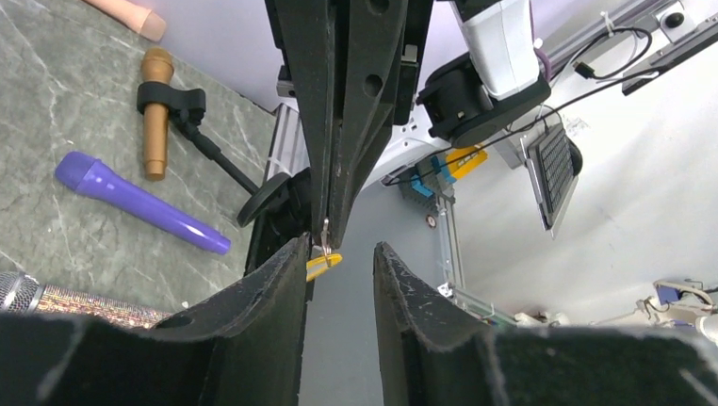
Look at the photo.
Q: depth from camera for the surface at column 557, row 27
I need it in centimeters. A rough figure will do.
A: 76 cm
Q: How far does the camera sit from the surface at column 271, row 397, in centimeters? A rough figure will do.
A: 9 cm
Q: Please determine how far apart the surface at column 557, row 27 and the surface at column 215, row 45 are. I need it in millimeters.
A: 644 mm
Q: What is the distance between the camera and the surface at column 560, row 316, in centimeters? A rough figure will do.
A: 219 cm
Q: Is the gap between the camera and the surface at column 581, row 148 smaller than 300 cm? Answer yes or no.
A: yes
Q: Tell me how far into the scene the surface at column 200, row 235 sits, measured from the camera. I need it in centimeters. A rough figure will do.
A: 57 cm
